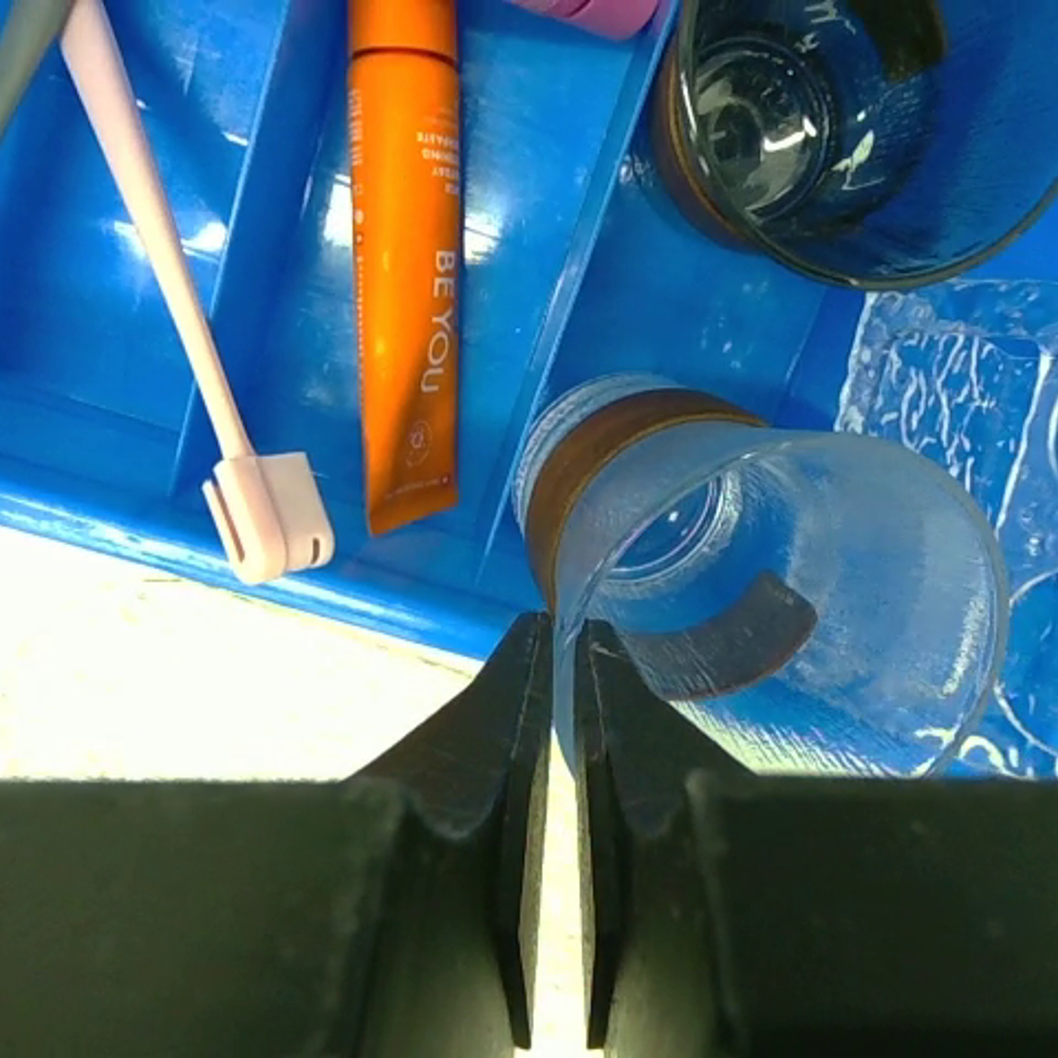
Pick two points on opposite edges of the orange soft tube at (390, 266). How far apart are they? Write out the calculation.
Actual size ≈ 2.9 cm
Endpoints: (353, 268), (458, 265)
Size in the image = √((458 − 353)² + (268 − 265)²) = 105 px
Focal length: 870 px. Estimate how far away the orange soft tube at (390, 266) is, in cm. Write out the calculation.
Depth = focal length × actual size / size in the image = 870 × 2.9 / 105 = 24.0 cm
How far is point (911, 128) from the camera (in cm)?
21.4
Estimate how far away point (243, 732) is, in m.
0.308
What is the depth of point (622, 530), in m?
0.138
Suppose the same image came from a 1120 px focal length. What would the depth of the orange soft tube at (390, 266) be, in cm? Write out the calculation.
Depth = focal length × actual size / size in the image = 1120 × 2.9 / 105 = 30.9 cm
